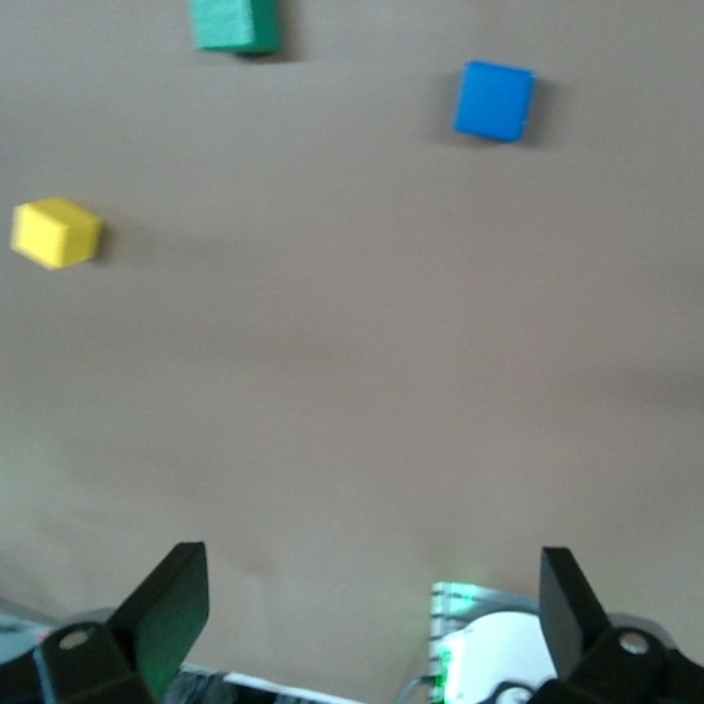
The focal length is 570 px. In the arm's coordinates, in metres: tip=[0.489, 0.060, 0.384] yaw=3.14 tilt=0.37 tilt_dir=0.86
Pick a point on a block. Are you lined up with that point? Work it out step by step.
Block: pixel (496, 91)
Where the gripper would land: (506, 260)
Error right in the image: about -0.010 m
Error up in the image: about 0.136 m
Image right, in the arm's axes = (cos(yaw), sin(yaw)) = (cos(3.14), sin(3.14)) = (-1.000, 0.002)
Image up, in the arm's axes = (-sin(yaw), cos(yaw)) = (-0.002, -1.000)
Move = error right * image right + error up * image up = -0.010 * (-1.000, 0.002) + 0.136 * (-0.002, -1.000) = (0.010, -0.136) m
Target = tip + move = (0.489, 0.060) + (0.010, -0.136) = (0.499, -0.076) m
Length of the move = sqrt(0.010^2 + (-0.136)^2) = 0.136 m
Lined up (within 0.02 m)? 0.136 >= 0.02, so no
